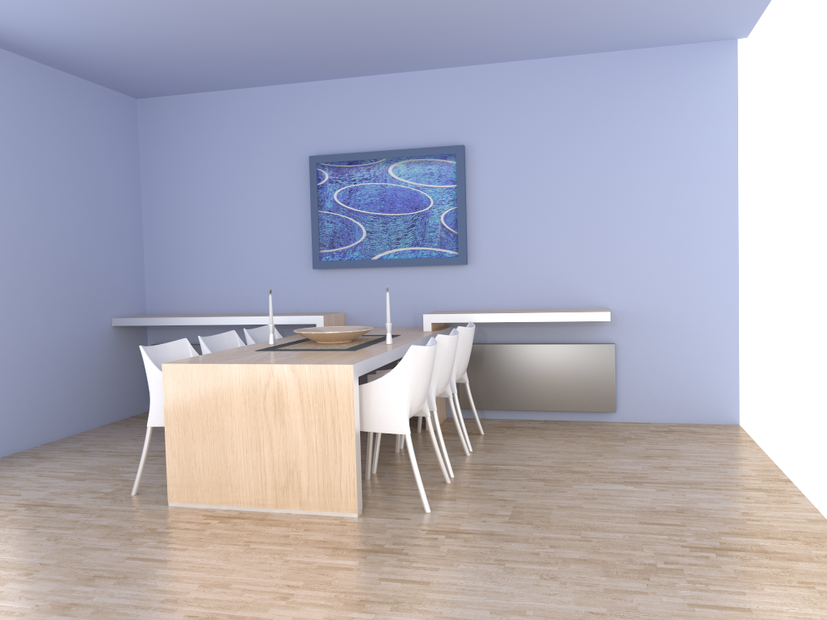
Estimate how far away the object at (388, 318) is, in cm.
426.7
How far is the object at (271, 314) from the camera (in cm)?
445.6
